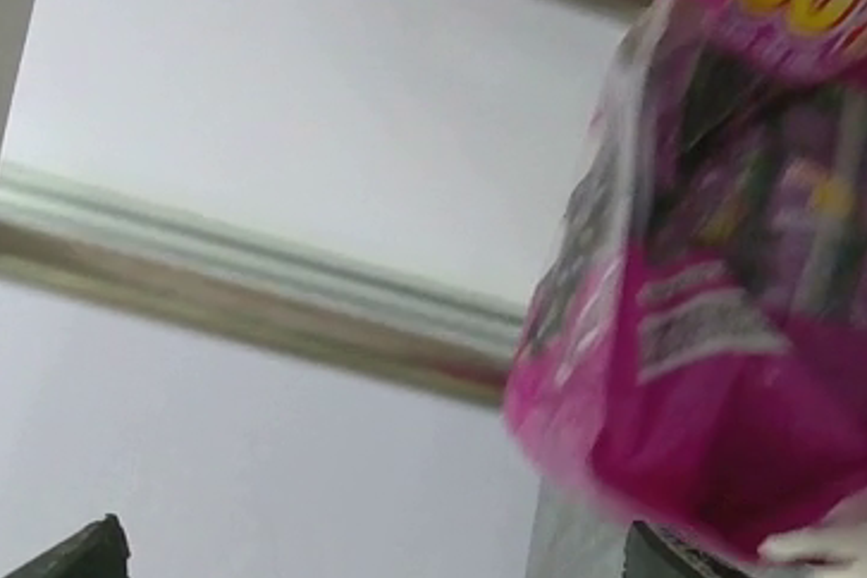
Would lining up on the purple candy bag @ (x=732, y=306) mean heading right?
Yes

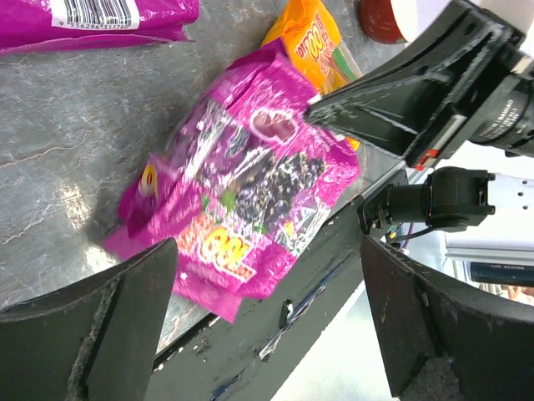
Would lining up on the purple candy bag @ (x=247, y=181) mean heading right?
No

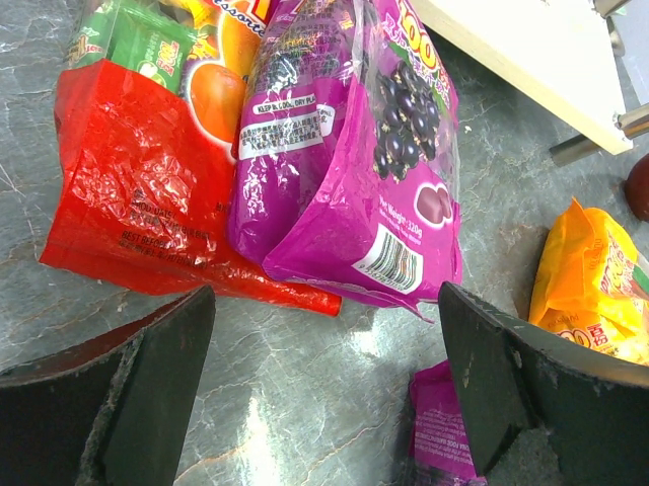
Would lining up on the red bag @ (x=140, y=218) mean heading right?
No

